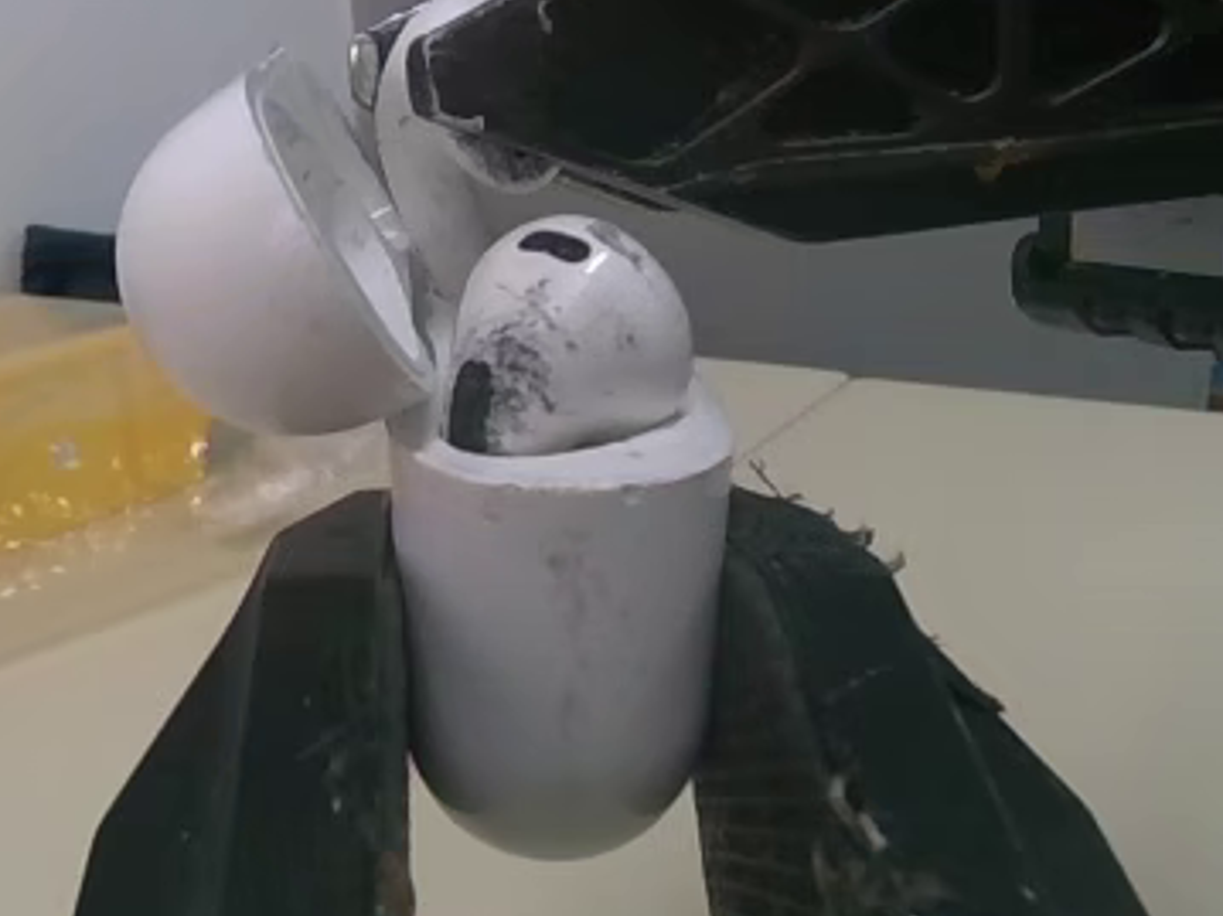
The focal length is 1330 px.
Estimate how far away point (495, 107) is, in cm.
8.7
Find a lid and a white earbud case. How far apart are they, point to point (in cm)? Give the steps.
Lid: pixel (253, 243), depth ≈ 7.3 cm
White earbud case: pixel (560, 624), depth ≈ 7.4 cm
Offset across the image ≈ 2.7 cm
Depth offset = 7.4 - 7.3 = 0.1 cm
Straight-line distance = √(offset across the image² + depth offset²) = √(2.7² + 0.1²) = 2.7 cm
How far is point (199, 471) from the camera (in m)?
0.573
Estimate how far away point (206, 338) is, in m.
0.077
